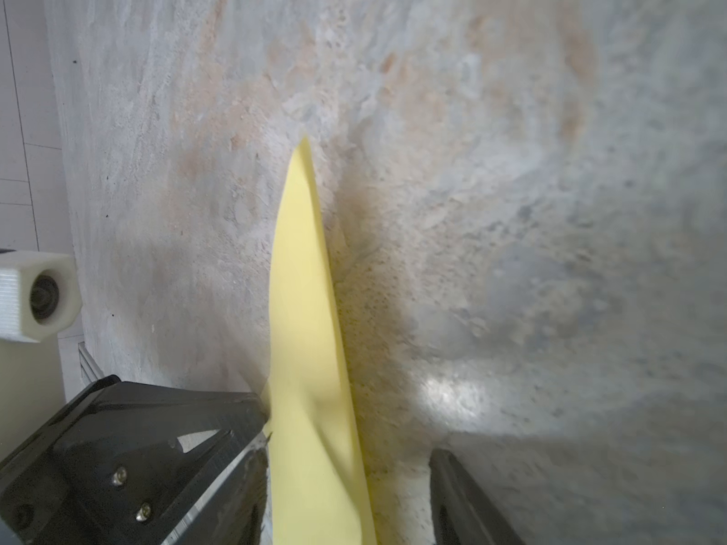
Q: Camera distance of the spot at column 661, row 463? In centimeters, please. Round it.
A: 7
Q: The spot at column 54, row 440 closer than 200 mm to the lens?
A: Yes.
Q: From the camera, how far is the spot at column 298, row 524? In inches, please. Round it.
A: 5
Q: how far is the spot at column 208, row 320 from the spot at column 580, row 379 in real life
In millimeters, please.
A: 198
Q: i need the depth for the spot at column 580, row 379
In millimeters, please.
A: 74
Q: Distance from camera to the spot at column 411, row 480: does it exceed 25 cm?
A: No.
